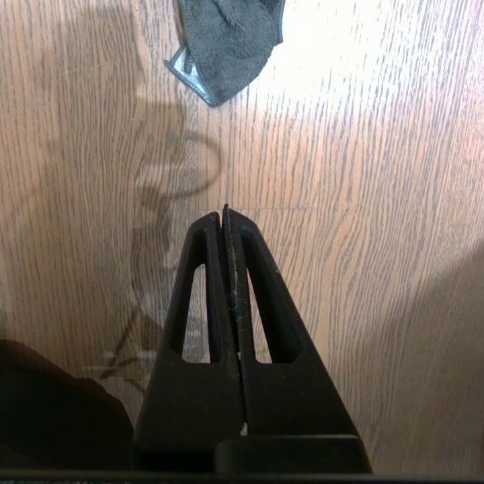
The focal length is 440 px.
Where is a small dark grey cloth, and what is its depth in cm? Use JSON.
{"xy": [231, 25], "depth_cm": 35.0}
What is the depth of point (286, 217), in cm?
46.5
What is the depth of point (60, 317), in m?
0.528
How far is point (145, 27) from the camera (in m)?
0.401
